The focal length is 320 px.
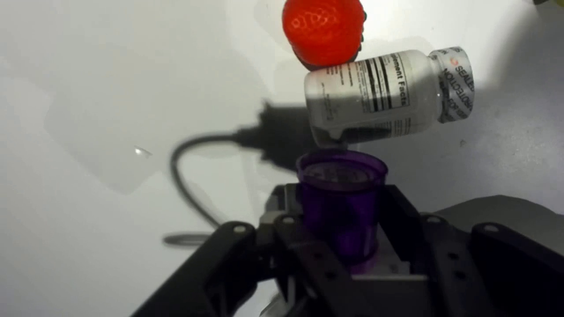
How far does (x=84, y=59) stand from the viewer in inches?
9.54

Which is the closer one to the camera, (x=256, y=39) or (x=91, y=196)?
(x=256, y=39)

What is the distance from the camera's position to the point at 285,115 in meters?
0.23

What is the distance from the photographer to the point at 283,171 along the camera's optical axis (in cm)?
24.1

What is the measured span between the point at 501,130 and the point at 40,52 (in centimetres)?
33.2

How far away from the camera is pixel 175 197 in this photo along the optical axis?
0.27 meters

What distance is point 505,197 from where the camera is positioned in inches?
8.50

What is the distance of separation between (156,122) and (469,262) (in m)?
0.22

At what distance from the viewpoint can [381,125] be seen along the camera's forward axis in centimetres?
16.6

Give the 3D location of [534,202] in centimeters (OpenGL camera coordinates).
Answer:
(16.6, -2.8, -21.3)

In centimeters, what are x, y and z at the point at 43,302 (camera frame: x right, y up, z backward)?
(-25.4, -15.1, -34.4)

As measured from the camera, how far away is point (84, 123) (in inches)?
10.29

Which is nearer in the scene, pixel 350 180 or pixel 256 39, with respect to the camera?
pixel 350 180

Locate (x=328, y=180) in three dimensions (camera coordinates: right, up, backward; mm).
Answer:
(21, -9, -148)

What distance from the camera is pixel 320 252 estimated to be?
9.9 centimetres

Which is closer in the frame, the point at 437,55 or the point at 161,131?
the point at 437,55

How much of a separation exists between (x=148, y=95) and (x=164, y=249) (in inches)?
5.35

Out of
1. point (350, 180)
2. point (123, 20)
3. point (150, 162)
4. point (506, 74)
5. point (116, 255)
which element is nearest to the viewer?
point (350, 180)

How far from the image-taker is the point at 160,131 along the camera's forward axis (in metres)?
0.25

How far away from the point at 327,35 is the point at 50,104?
0.771ft

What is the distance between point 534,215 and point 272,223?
19.2 cm

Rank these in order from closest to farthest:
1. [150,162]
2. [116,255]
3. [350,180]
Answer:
[350,180], [150,162], [116,255]

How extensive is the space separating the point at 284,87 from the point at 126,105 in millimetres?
125
